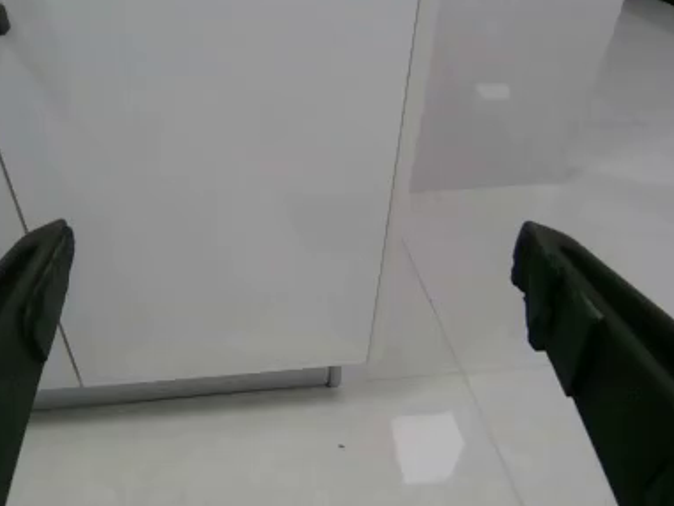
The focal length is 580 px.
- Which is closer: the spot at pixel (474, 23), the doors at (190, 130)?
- The doors at (190, 130)
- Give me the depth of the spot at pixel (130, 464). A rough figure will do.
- 75 cm
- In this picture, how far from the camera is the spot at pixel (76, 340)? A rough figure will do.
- 67 cm
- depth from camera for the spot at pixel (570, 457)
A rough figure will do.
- 78 cm
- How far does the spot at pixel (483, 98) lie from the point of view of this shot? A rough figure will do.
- 122 cm
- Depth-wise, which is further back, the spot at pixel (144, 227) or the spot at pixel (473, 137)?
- The spot at pixel (473, 137)
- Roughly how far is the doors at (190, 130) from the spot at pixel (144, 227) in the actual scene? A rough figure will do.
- 12 cm
